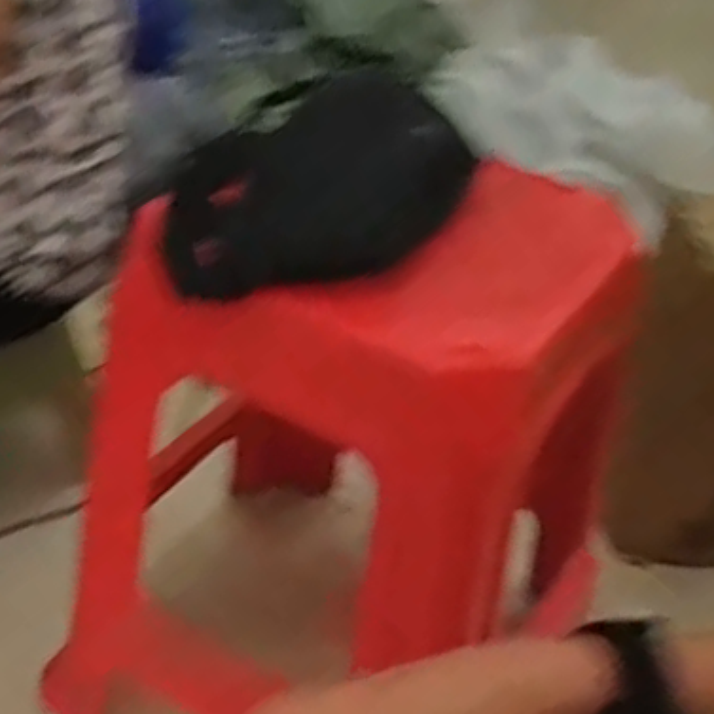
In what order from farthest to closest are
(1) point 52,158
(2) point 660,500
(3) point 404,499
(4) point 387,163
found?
(2) point 660,500, (1) point 52,158, (4) point 387,163, (3) point 404,499

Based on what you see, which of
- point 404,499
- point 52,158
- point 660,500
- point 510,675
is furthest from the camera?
point 660,500

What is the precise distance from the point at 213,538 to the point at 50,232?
40.9 cm

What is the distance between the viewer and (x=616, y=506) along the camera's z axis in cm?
117.8

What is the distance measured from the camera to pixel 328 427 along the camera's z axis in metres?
0.75

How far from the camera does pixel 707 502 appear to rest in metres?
1.12

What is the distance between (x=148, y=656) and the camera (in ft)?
2.90

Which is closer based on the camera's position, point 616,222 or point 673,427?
point 616,222

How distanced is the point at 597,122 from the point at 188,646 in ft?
3.25

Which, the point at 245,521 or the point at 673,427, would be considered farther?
the point at 245,521

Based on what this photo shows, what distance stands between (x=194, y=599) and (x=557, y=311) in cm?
55.2

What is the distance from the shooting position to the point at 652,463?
3.624ft

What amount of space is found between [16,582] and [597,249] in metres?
0.59

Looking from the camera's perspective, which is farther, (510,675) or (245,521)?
(245,521)

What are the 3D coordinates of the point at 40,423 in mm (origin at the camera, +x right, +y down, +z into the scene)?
(-328, 69, 1164)

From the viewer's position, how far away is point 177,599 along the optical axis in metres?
1.26

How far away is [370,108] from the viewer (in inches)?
32.41

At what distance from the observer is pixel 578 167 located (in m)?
1.67

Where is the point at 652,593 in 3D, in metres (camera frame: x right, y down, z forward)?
(0.329, 0.264, 1.268)

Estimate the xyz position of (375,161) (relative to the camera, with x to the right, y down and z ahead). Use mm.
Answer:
(14, -144, 845)

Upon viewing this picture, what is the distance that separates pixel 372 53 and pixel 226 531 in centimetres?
86.4

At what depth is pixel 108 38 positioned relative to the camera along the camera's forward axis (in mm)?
964

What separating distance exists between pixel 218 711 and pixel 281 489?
331 millimetres
